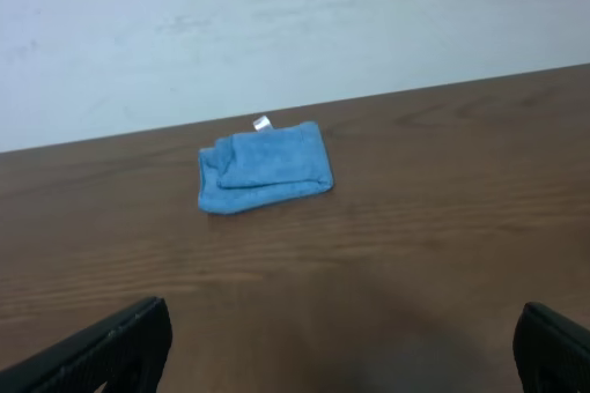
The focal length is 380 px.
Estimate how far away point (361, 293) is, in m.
0.337
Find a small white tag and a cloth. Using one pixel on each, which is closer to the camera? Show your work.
Small white tag: pixel (260, 123), depth ≈ 52.8 cm
Cloth: pixel (265, 168), depth ≈ 45.6 cm
Depths: 45.6 < 52.8
Closer to the camera: cloth
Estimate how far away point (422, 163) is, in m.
0.481
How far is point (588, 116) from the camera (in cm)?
52.9
